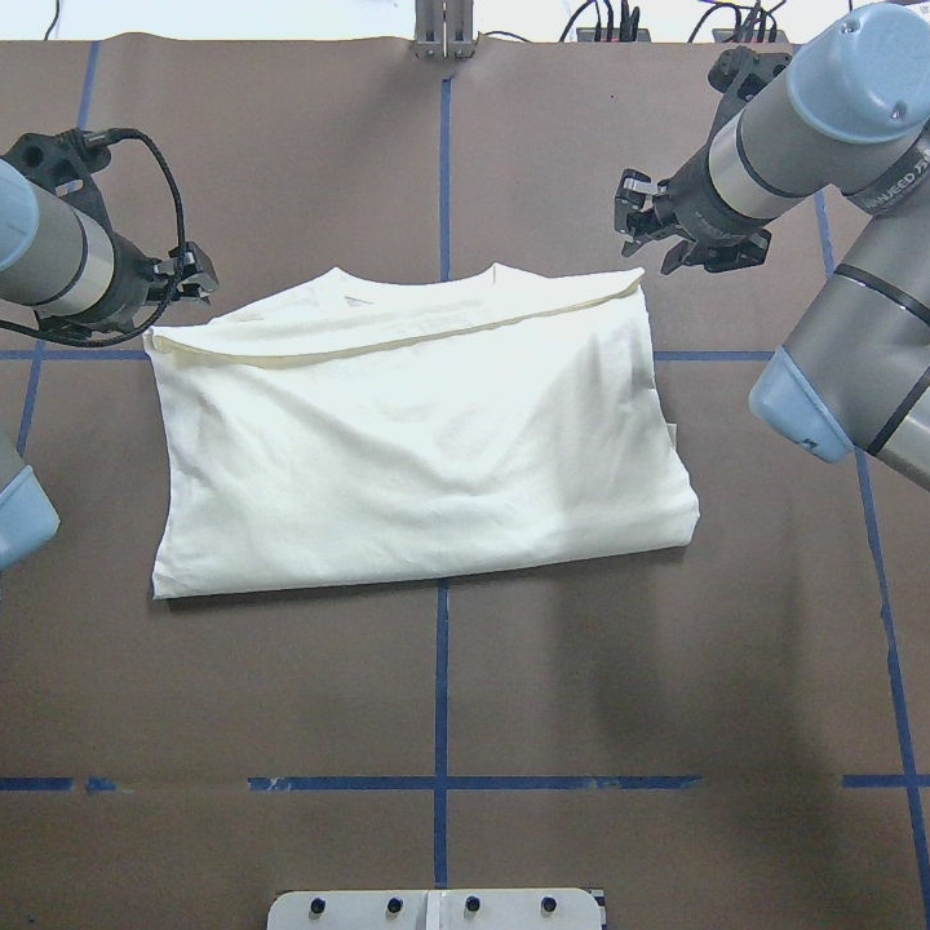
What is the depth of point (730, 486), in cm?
85.4
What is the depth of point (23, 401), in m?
0.876
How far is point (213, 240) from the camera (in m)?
0.939
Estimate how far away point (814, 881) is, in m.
0.733
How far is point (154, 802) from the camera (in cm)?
74.9
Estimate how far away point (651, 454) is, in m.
0.844
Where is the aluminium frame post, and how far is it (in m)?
(443, 29), 0.991 m
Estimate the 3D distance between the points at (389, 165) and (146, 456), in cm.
40.4
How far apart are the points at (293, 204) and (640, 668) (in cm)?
59.2
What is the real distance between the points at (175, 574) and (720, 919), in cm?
53.6
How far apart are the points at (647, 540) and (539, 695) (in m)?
0.169
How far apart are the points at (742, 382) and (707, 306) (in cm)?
9.1
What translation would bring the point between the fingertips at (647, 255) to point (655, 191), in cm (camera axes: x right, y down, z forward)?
-1.6, -2.5, -11.0
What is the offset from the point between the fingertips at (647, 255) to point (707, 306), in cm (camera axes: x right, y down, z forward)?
8.2, 2.9, 10.3
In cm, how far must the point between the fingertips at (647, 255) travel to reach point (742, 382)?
16.9
